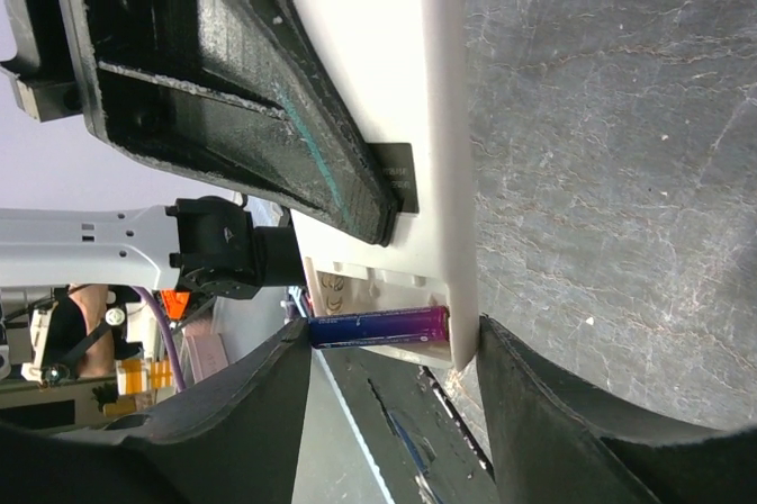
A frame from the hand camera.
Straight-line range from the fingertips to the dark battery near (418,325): 20 millimetres.
